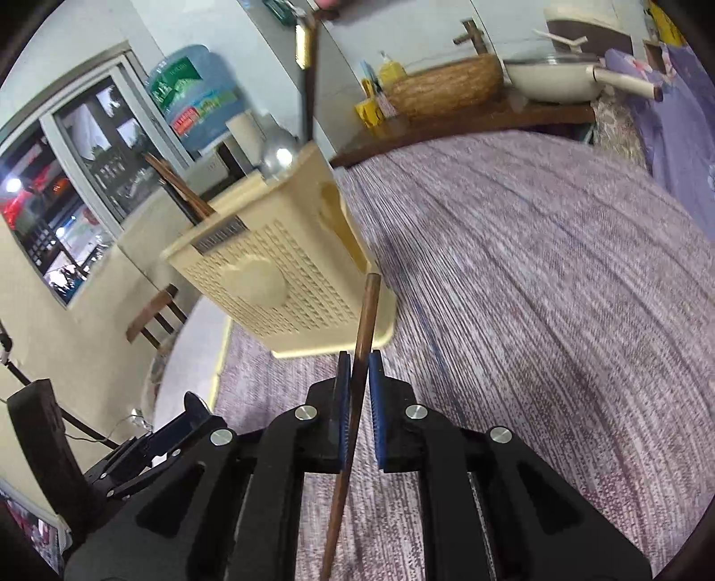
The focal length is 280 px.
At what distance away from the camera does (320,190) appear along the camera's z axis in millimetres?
159

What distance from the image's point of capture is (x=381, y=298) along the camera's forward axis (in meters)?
0.23

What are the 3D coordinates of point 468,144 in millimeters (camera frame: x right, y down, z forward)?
(204, -266, 427)

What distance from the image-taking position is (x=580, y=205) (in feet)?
0.69

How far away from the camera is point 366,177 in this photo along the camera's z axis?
0.51 m

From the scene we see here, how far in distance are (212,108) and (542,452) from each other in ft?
3.37

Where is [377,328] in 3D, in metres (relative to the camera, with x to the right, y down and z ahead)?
(0.015, 0.031, 0.216)

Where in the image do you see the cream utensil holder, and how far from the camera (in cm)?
(277, 291), 18.9 cm

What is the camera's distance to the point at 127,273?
70.5 centimetres

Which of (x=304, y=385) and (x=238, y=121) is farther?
(x=238, y=121)

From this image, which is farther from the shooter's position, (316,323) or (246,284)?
(316,323)

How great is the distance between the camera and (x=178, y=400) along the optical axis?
0.30 metres

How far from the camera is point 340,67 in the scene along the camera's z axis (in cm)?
84.0

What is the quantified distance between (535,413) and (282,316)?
0.644ft

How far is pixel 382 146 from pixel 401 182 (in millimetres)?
357

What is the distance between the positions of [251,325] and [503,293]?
218 millimetres

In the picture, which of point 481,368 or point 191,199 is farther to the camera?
point 191,199

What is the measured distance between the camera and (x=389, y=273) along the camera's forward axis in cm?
28.2
